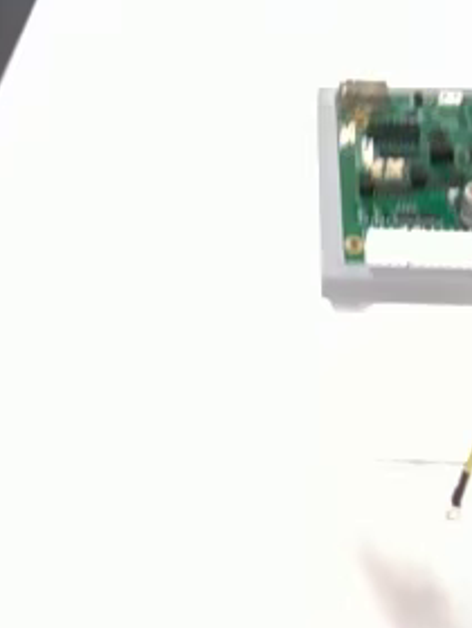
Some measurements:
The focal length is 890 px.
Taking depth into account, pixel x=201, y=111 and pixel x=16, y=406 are 335 mm apart.
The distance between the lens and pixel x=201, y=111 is 758 mm.
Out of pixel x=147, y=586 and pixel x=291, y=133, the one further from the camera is pixel x=291, y=133.
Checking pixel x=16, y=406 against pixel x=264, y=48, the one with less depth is pixel x=16, y=406.
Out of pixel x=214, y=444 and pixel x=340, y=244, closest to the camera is pixel x=340, y=244.
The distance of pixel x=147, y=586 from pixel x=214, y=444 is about 96 mm.
